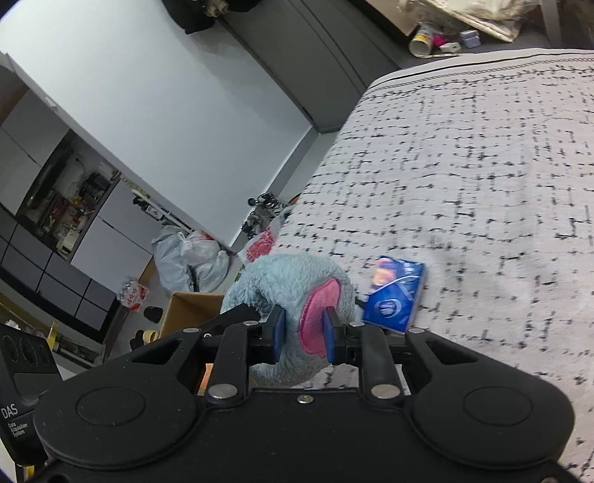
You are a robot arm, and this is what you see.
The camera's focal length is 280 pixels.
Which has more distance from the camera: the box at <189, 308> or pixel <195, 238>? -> I think pixel <195, 238>.
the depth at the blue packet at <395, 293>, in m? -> It's 0.260 m away.
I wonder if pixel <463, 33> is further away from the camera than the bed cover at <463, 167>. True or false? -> true
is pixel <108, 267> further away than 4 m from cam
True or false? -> false
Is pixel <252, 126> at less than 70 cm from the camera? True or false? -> false
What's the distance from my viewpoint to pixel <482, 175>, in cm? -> Its depth is about 27.8 cm.
